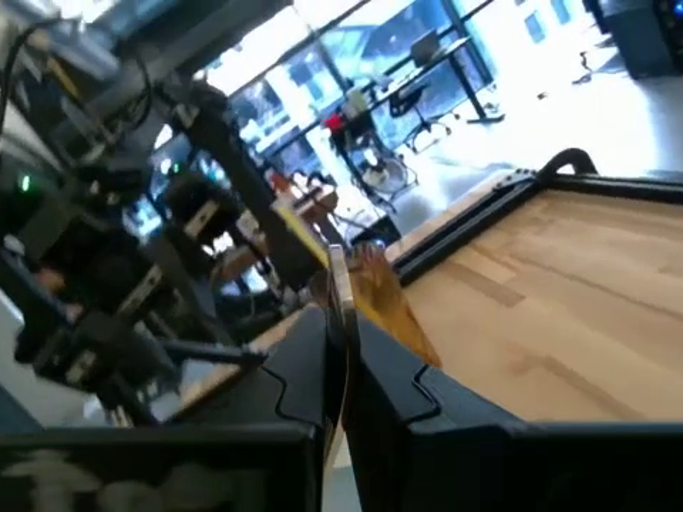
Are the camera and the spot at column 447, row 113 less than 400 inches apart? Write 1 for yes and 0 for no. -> 1
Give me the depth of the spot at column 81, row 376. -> That's 32.7 centimeters.
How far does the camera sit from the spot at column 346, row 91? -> Approximately 411.6 centimeters.
